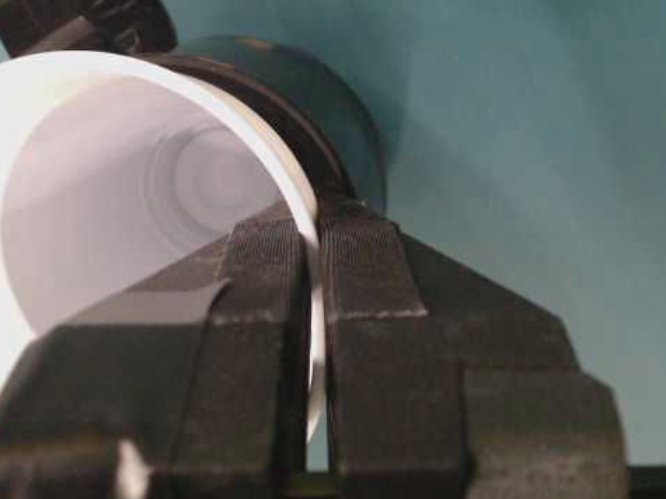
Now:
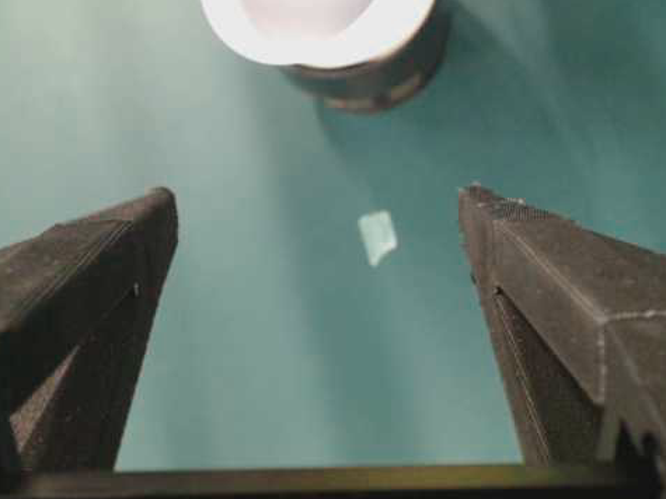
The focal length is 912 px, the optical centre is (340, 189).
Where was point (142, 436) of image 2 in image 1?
out of view
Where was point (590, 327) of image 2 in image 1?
on the gripper
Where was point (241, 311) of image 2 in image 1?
out of view
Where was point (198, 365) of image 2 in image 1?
out of view
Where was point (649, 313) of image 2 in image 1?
on the gripper
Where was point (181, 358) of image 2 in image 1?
out of view
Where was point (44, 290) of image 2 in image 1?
on the gripper
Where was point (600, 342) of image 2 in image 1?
on the gripper
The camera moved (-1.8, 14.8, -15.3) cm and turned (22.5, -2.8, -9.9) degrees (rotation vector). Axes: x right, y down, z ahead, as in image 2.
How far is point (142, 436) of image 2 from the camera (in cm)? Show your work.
Match in image 1: out of view, so can't triangulate
Estimated depth ≈ 36.5 cm
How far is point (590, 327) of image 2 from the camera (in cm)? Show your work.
Match in image 1: it moves with the camera, so can't triangulate
Estimated depth ≈ 8.7 cm
